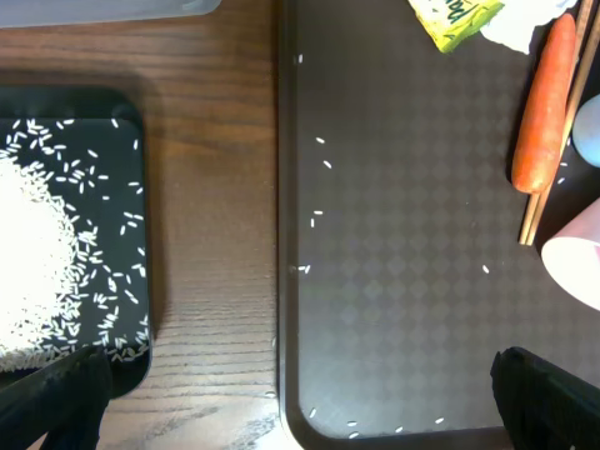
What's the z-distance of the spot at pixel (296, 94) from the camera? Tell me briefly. 11 inches.
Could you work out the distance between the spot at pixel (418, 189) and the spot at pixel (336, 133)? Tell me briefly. Somewhere around 3 inches.
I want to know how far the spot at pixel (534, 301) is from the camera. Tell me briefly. It's about 12 inches away.
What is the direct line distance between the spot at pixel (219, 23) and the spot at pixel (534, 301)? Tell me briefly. Somewhere around 12 inches.
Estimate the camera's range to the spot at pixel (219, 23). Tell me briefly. 11 inches.
